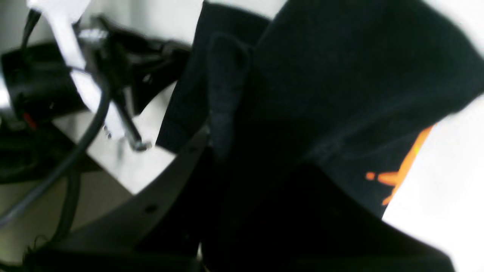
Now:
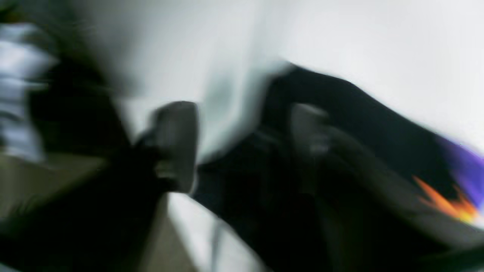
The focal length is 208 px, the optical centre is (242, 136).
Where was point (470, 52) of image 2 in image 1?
out of view
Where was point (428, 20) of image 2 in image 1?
out of view
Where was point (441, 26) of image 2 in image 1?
out of view
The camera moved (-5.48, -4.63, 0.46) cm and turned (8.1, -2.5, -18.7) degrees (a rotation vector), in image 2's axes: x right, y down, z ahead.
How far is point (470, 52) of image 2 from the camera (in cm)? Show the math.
Same point in image 1: out of view, so can't triangulate
Estimated depth ≈ 17.7 cm
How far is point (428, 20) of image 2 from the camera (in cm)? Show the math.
Same point in image 1: out of view, so can't triangulate
Estimated depth ≈ 19.2 cm
